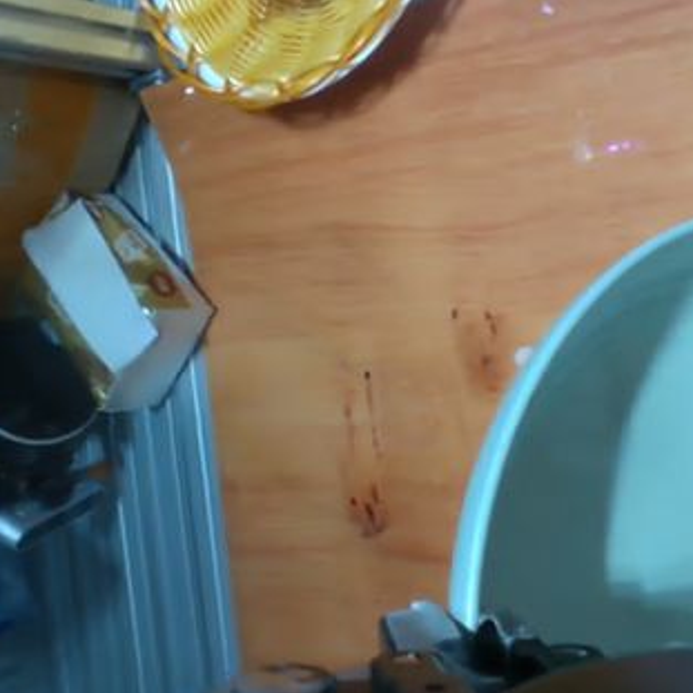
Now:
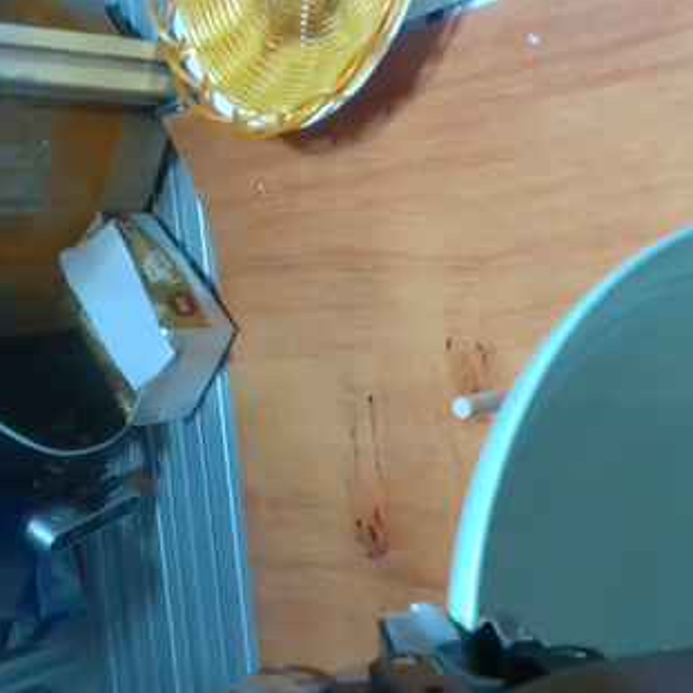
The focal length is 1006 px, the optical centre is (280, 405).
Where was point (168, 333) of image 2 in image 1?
[149, 312]
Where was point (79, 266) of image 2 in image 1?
[44, 246]
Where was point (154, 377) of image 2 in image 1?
[134, 359]
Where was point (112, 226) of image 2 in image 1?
[79, 205]
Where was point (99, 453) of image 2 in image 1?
[66, 443]
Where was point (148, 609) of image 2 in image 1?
[108, 612]
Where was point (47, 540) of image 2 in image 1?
[13, 536]
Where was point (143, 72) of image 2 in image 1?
[124, 40]
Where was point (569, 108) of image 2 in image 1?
[584, 75]
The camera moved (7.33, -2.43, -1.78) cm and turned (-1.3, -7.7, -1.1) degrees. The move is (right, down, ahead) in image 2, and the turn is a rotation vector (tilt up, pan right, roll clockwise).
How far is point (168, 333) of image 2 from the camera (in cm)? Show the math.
Match in image 1: (149, 312)
Lens distortion: small
Corrected for the turn = (149, 312) rotated by (1.3, 7.7, 1.1) degrees = (287, 289)
Shift in x = 287 - 168 = 119 px
Pixels from centre = 287 - 280 = 7 px
Depth = (focal length * move right - pixels from centre * move ahead) / shift = (1006 * 7.33 - 7 * (-1.78)) / 119 = (7373.98 - (-12.46)) / 119 = 7386.44 / 119 = 62.1 cm
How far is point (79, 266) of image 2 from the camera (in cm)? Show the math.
Match in image 1: (44, 246)
Lens distortion: small
Corrected for the turn = (44, 246) rotated by (1.3, 7.7, 1.1) degrees = (186, 223)
Shift in x = 186 - 79 = 107 px
Pixels from centre = 186 - 280 = -94 px
Depth = (focal length * move right - pixels from centre * move ahead) / shift = (1006 * 7.33 - (-94) * (-1.78)) / 107 = (7373.98 - 167.32) / 107 = 7206.66 / 107 = 67.4 cm
